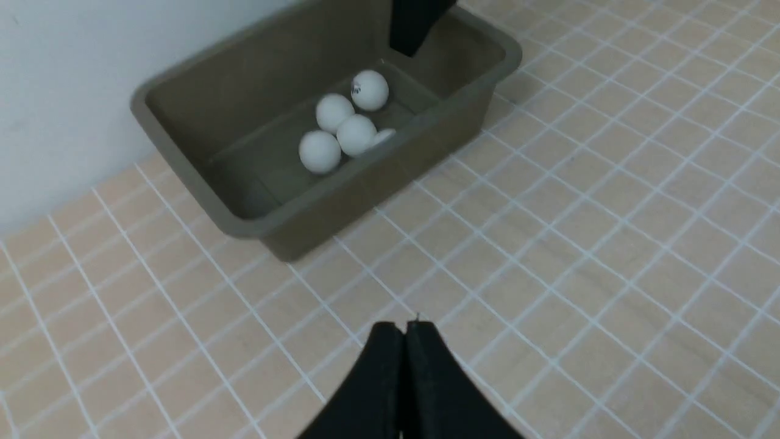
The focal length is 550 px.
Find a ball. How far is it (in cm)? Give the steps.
Position in the image: (369, 84)
Edge pixels: (370, 70), (370, 111)
Size in pixels = 111 - 70 = 41 px
Actual size ≈ 4.1 cm
Distance = focal length × actual size / size in pixels = 550 × 4.1 / 41 = 55.0 cm
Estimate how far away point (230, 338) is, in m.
0.447
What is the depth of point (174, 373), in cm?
43.3
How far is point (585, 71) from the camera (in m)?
0.599
